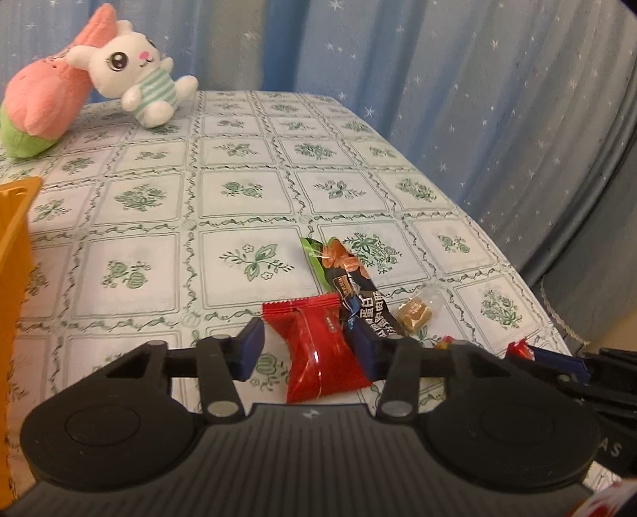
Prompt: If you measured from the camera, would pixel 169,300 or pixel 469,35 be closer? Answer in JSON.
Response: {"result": "pixel 169,300"}

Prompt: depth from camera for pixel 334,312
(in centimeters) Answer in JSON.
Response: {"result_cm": 17.7}

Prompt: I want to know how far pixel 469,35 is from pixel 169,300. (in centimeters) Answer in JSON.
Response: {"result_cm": 79.5}

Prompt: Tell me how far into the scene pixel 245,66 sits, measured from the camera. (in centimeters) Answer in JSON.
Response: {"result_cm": 50.2}

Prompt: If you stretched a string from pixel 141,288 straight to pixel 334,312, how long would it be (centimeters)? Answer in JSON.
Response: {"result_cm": 13.3}

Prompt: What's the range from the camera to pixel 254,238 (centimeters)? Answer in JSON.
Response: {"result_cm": 23.7}

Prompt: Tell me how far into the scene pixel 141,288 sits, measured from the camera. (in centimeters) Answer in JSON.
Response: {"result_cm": 18.3}

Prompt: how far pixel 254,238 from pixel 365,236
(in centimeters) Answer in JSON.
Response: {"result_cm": 10.0}

